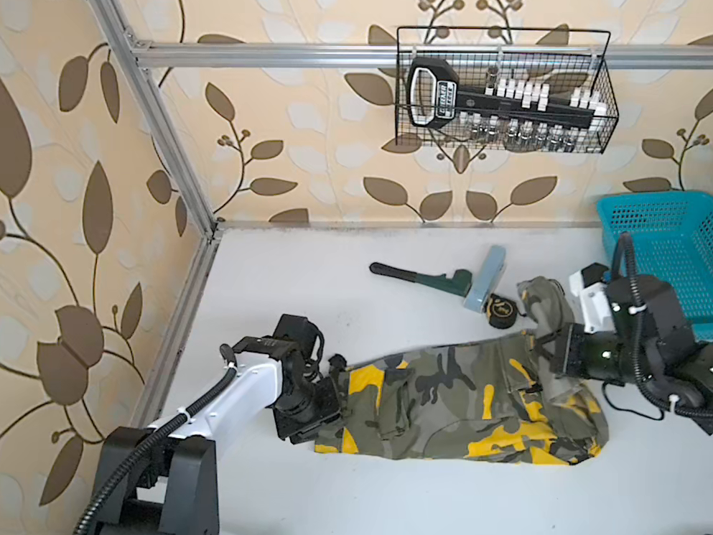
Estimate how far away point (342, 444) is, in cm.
87.7
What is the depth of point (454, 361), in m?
0.963
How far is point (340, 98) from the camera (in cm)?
101.5
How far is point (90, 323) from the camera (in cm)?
86.9
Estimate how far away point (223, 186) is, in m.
1.190
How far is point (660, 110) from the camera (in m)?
1.037
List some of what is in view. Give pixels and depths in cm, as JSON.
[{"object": "black socket set holder", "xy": [435, 98], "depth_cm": 86.6}]
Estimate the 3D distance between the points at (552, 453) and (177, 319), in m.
0.807
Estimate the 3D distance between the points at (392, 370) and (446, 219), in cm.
45.1
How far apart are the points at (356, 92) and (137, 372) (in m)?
0.674
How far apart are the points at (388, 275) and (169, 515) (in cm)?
73.4
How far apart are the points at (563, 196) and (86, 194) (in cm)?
92.9
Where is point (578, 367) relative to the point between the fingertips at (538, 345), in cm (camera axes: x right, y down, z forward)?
2.9, 1.5, -9.8
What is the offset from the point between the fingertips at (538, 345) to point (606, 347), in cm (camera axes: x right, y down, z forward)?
5.3, -1.2, -12.7
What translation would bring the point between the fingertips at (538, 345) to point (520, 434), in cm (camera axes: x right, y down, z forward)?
-0.3, 16.3, 12.8
